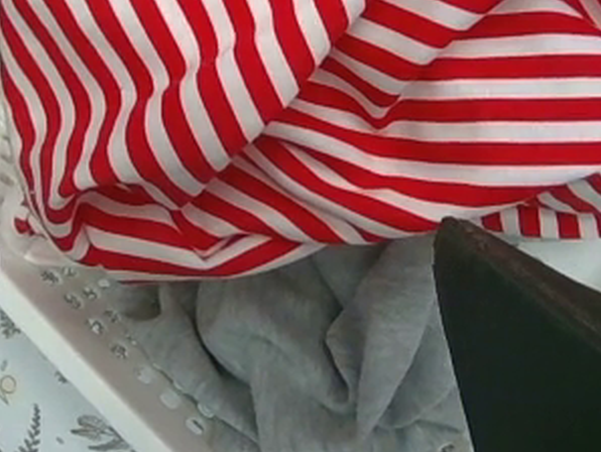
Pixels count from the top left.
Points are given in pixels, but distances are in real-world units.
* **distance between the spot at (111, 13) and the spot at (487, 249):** 9.4 centimeters.
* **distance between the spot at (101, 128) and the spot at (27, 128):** 2.7 centimeters.
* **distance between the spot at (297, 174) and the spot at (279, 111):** 2.4 centimeters.
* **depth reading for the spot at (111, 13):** 16.7 centimeters.
